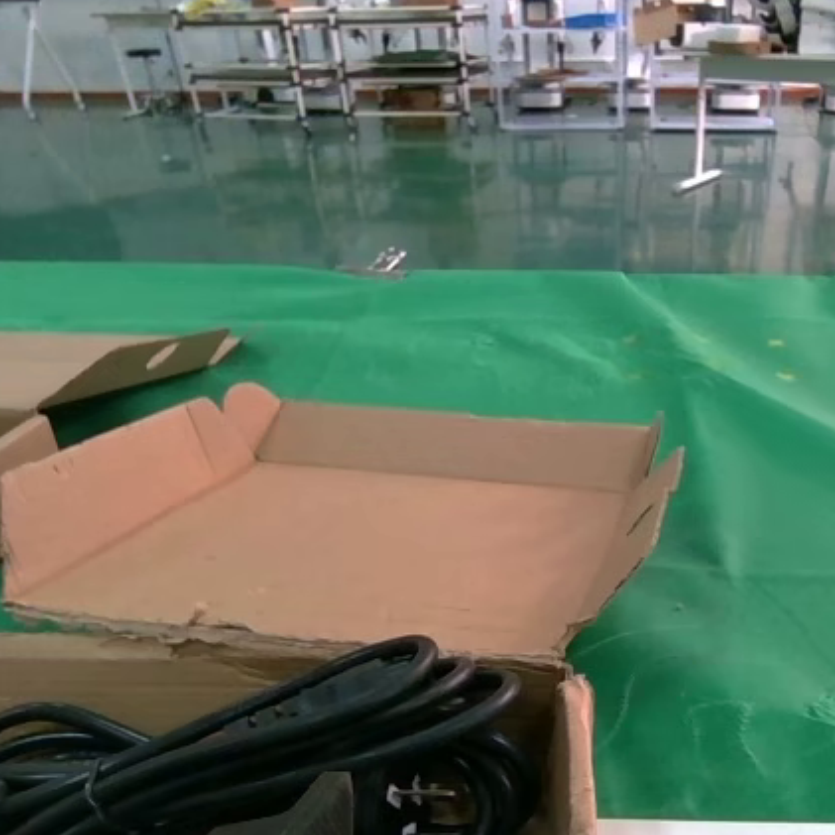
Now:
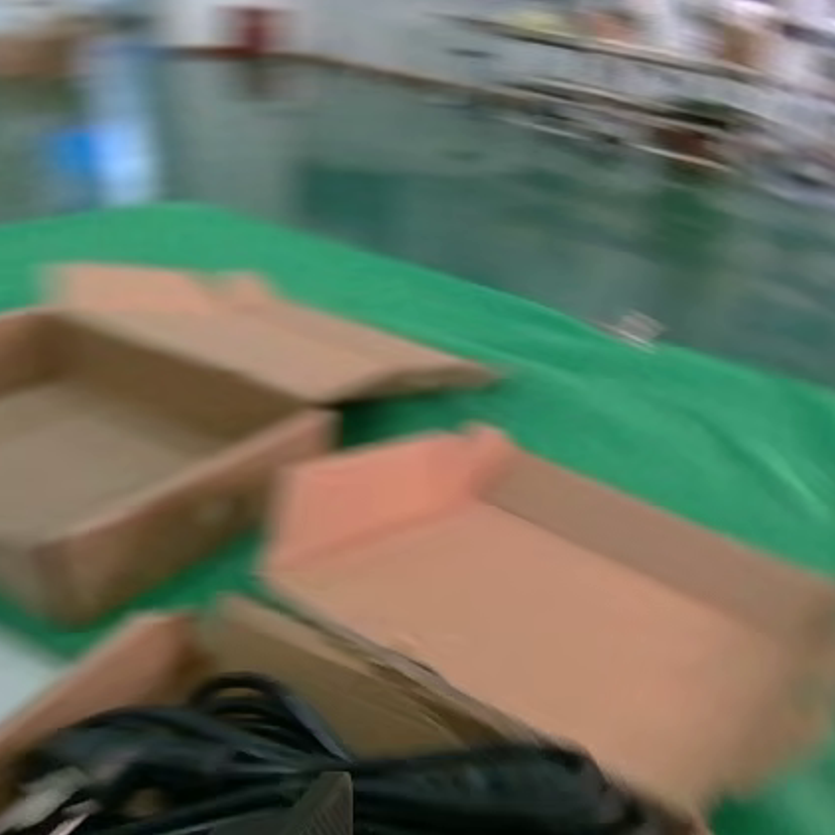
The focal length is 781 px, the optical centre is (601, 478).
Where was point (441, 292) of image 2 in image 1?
[167, 281]
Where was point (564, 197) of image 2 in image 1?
[299, 183]
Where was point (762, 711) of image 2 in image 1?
[604, 558]
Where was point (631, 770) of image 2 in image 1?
[481, 647]
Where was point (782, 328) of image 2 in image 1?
[557, 255]
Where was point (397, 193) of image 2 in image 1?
[111, 222]
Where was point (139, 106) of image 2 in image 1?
out of view
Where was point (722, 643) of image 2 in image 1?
[551, 514]
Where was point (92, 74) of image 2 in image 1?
out of view
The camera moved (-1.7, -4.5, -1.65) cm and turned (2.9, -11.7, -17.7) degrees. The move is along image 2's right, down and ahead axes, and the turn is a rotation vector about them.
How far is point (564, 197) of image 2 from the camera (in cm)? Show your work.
Match in image 1: (299, 183)
Lens distortion: small
With the camera's turn undone = (299, 183) rotated by (-2.9, 11.7, 17.7) degrees = (562, 189)
Parallax in y = 189 - 197 = -8 px, too small to triangulate
Estimated depth ≈ 384.4 cm
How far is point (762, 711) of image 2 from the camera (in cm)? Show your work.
Match in image 1: (604, 558)
Lens distortion: small
With the camera's turn undone = (604, 558) rotated by (-2.9, 11.7, 17.7) degrees = (732, 622)
Parallax in y = 622 - 711 = -89 px
Pixels from centre = 622 - 478 = 144 px
Depth = (focal length × move down - pixels from centre × move ahead) / parallax = (781 × (-4.5) - 144 × (-1.65)) / (-89) = (-3514.5 - (-237.6)) / (-89) = -3276.9 / (-89) = 36.8 cm
